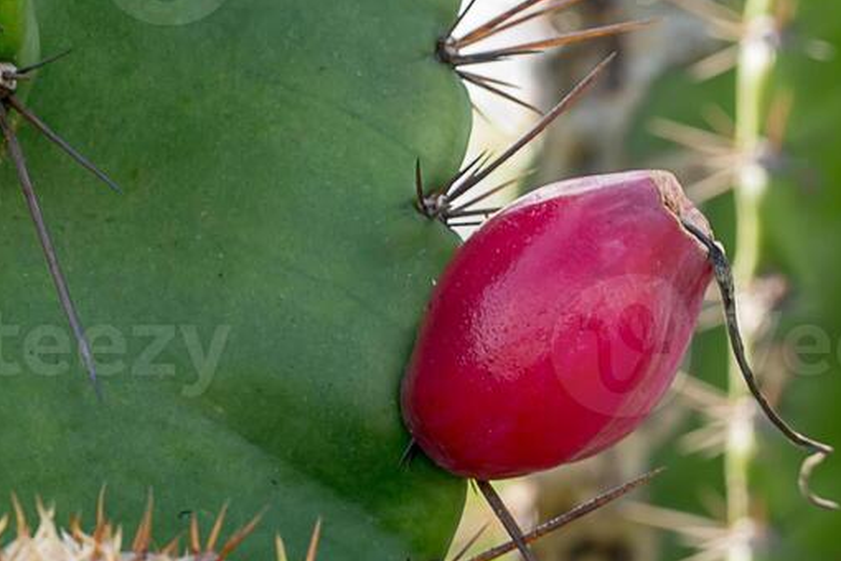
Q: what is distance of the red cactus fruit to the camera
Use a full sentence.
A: The camera's distance to the red cactus fruit comes out to 41.2 centimeters.
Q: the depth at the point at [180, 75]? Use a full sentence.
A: The camera is separated from the point at [180, 75] by 42.0 centimeters.
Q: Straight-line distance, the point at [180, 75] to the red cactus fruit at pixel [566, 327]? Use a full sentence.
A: The point at [180, 75] and the red cactus fruit at pixel [566, 327] are 6.3 centimeters apart.
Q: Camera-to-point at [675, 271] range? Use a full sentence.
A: Measured from the camera, the point at [675, 271] is 41.3 centimeters away.
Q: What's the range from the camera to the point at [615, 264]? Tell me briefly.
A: The point at [615, 264] is at a depth of 40.9 centimeters.
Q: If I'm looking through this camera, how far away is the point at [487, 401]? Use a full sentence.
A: From the look of it, the point at [487, 401] is 41.5 centimeters from the camera.
